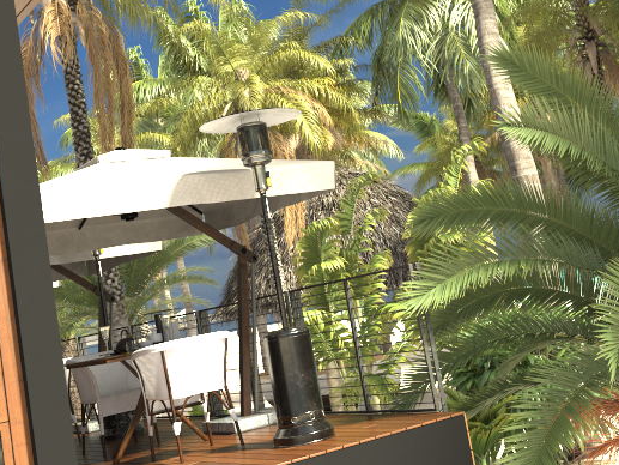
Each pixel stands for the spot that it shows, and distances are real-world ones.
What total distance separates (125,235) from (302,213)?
15.3 metres

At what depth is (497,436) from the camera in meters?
13.0

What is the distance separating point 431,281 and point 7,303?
2.84 m

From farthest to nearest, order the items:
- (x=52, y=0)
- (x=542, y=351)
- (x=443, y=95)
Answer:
(x=443, y=95) → (x=52, y=0) → (x=542, y=351)

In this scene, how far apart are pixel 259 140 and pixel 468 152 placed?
10.3 metres

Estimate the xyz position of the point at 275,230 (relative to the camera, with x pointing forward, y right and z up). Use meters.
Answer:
(27.13, -0.84, 0.06)

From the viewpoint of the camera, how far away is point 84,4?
72.5 feet

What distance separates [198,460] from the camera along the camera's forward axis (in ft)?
23.4

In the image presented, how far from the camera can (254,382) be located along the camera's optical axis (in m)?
8.76

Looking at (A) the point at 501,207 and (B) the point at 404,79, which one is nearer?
(A) the point at 501,207

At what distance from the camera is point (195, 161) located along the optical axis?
8155 mm

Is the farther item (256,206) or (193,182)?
(256,206)

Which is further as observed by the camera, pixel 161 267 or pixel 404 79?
pixel 404 79

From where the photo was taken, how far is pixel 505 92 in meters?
15.1

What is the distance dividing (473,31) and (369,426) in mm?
24628

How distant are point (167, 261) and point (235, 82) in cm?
461

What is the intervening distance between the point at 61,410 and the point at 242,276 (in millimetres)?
3275

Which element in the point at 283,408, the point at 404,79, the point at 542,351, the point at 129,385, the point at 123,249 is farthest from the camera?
the point at 404,79

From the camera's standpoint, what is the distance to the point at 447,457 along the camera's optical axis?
6.83 meters

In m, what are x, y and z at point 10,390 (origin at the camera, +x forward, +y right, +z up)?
(5.63, -1.52, -0.79)

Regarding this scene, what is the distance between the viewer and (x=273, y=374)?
7.00m

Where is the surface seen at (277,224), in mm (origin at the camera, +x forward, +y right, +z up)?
(26878, -801, 212)

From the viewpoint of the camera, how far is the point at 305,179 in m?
7.88
